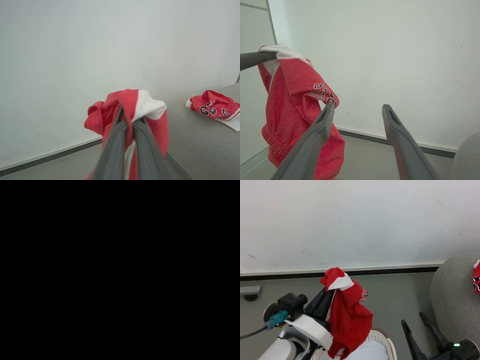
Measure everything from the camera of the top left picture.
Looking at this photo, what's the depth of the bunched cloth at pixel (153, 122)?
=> ~0.102 m
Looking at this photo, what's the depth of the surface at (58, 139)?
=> ~0.689 m
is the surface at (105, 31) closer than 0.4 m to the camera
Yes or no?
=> No
